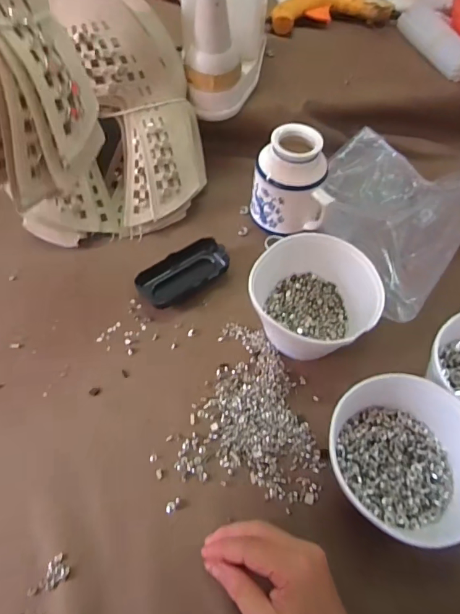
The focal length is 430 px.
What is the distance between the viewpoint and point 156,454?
0.409 meters

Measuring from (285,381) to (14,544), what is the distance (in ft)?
0.939

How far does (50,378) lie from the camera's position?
0.445 metres

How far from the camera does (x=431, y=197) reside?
59.1 cm

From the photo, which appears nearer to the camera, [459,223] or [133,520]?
[133,520]

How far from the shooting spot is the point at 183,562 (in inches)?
14.48

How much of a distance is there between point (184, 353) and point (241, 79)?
35.6 cm

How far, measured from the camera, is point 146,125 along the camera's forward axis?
1.685 ft

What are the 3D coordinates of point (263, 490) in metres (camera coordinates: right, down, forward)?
(0.031, 0.171, 0.397)

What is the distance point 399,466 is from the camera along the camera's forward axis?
38.5 centimetres

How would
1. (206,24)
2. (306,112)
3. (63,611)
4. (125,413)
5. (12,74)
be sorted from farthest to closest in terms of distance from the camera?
(306,112)
(206,24)
(125,413)
(63,611)
(12,74)

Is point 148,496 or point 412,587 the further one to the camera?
point 412,587

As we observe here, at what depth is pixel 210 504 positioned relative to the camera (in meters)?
0.388

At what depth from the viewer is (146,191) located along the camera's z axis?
52.8 cm

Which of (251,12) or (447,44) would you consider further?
(447,44)

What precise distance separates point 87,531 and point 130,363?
0.527 feet

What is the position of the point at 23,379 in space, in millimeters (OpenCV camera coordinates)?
(-214, 75, 444)

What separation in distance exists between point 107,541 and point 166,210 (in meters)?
0.361

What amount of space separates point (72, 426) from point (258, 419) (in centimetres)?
18.3

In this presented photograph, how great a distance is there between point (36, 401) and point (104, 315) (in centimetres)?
11.5

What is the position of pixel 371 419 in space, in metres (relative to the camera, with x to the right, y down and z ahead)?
(0.133, 0.105, 0.401)

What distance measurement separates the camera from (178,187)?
53.4 cm

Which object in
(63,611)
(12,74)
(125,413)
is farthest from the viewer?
(125,413)
